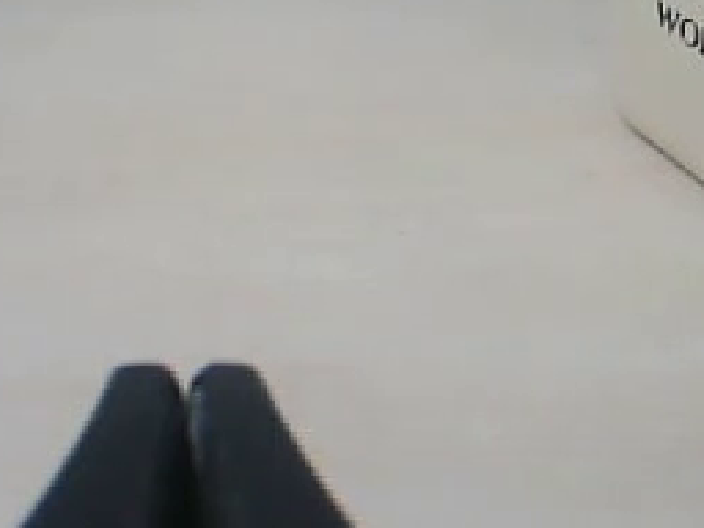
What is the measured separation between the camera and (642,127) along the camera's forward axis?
0.553 m

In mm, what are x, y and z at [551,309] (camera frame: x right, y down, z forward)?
(64, 14, 461)

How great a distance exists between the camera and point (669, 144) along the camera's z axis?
1.760 ft

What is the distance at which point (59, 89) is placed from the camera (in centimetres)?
58.4

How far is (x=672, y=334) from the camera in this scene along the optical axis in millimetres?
453

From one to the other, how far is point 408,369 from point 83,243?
13.1 centimetres

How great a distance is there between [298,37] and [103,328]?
0.234 metres

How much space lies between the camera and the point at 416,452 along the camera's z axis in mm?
403

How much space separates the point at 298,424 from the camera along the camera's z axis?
16.44 inches

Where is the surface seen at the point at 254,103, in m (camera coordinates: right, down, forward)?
(-0.041, -0.069, 0.578)

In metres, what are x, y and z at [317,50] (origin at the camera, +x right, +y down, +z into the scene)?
(-0.015, -0.098, 0.622)

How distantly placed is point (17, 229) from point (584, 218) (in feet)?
0.678

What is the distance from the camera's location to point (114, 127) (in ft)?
1.831

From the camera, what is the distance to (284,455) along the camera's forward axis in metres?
0.103

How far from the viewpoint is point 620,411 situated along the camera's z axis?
423 mm

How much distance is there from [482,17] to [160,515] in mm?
582

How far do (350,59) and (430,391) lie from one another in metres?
0.231
